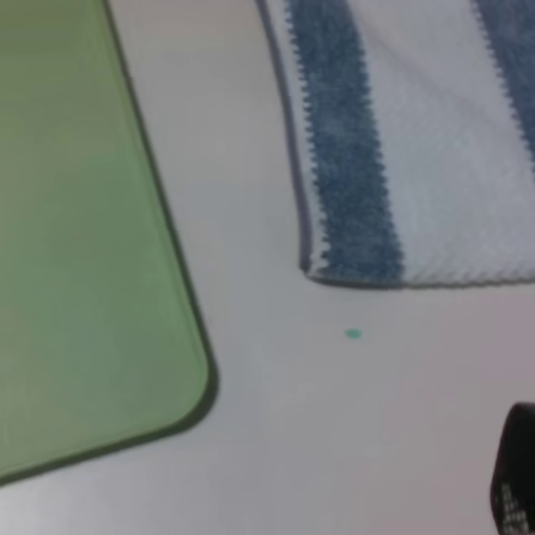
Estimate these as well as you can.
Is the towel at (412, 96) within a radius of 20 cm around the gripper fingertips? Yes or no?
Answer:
No
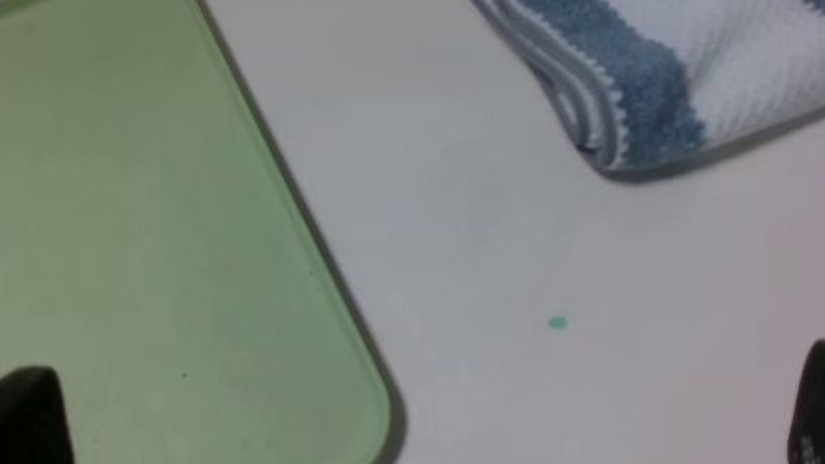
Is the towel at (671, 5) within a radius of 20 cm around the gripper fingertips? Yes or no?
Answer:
No
